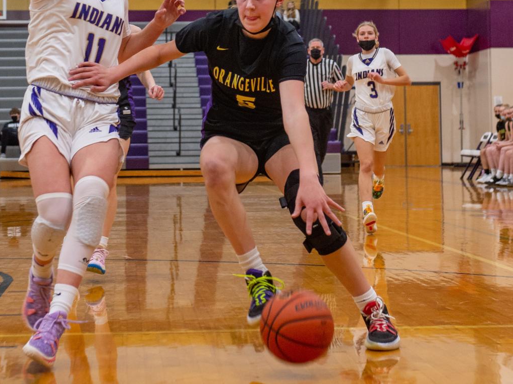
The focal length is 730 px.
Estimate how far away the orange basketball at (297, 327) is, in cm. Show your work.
Endpoints: (259, 327), (334, 327)
True size ≈ 28.4 cm
Size in the image = 334 − 259 = 75 px
Distance = focal length × true size / size in the image = 730 × 28.4 / 75 = 276.4 cm
